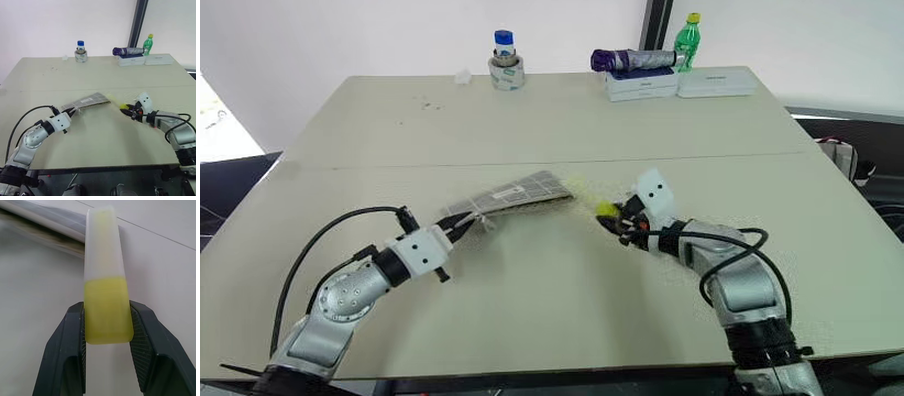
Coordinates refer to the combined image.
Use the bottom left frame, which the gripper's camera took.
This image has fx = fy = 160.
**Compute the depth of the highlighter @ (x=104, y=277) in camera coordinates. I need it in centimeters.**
9.6 cm

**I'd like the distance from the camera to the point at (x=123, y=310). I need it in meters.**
0.084 m

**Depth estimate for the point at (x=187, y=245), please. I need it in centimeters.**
24.0 cm

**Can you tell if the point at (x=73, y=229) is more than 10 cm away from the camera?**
yes

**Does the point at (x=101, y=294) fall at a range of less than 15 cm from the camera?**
yes

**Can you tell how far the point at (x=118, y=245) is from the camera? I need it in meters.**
0.111 m

